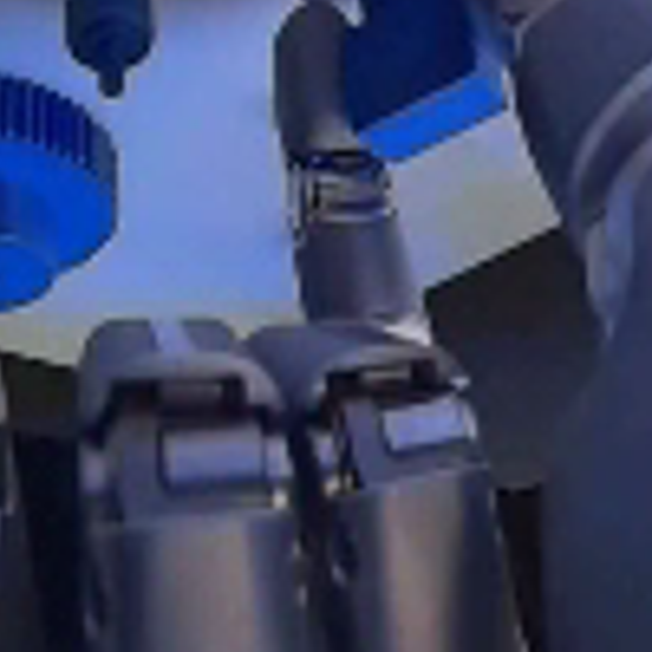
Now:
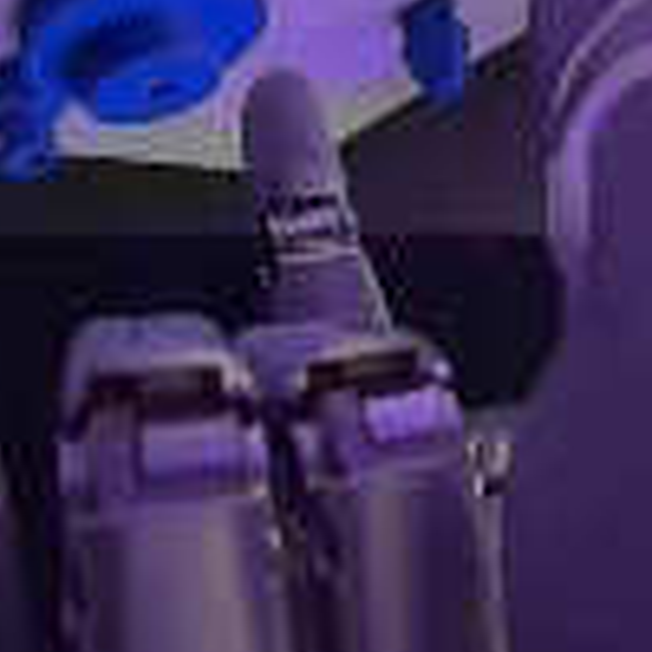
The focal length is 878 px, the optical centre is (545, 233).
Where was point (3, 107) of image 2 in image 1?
out of view
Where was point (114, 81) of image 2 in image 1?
out of view
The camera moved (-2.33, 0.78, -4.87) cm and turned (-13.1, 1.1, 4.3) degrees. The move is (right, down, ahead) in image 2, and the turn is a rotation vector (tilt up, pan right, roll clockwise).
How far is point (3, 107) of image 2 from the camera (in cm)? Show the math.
Same point in image 1: out of view, so can't triangulate
Estimated depth ≈ 19.7 cm
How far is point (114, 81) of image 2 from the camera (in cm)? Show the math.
Same point in image 1: out of view, so can't triangulate
Estimated depth ≈ 19.0 cm
